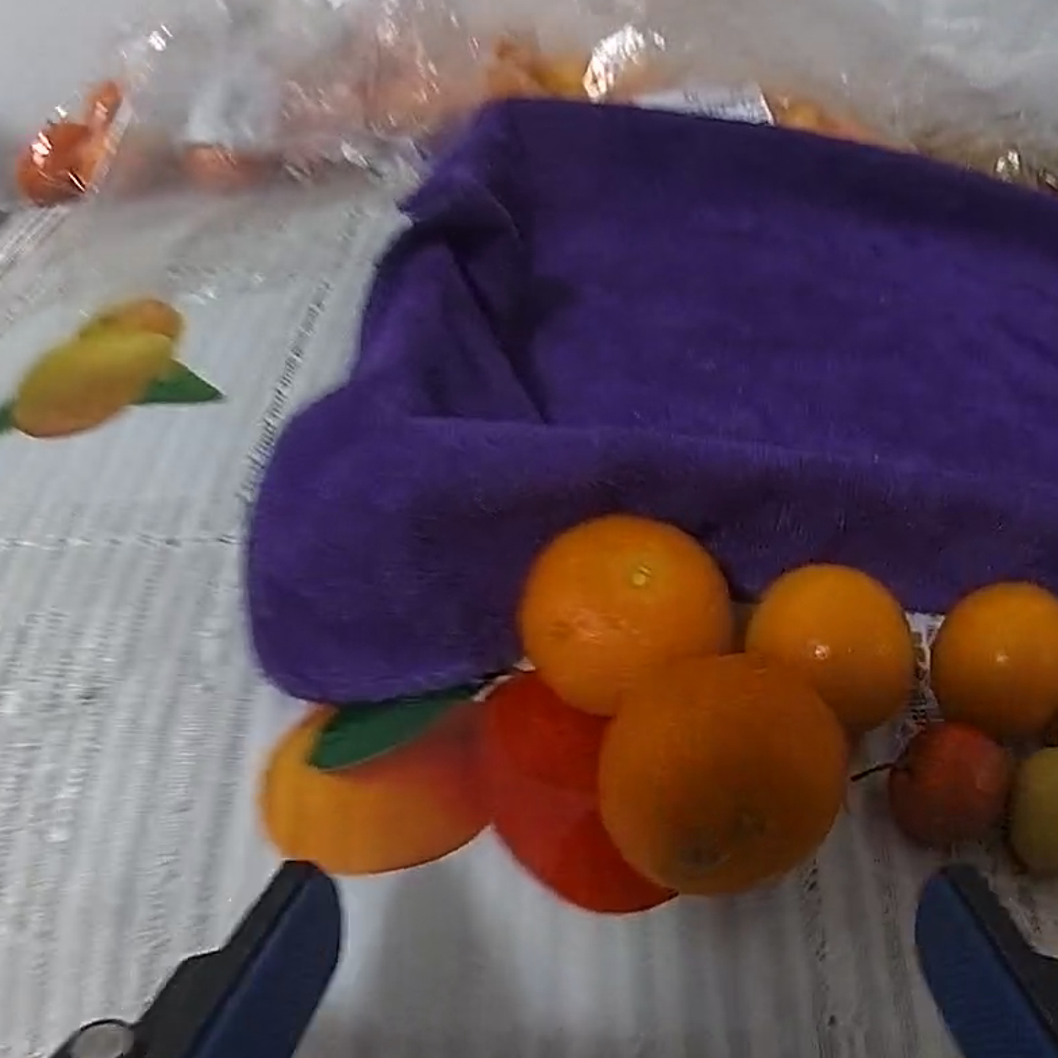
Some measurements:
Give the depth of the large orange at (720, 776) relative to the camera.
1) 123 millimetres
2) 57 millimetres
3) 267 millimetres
1) 123 millimetres
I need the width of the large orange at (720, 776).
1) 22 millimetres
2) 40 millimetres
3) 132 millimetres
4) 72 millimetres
2) 40 millimetres
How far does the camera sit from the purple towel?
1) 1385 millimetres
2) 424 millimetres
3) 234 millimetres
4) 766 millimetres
3) 234 millimetres
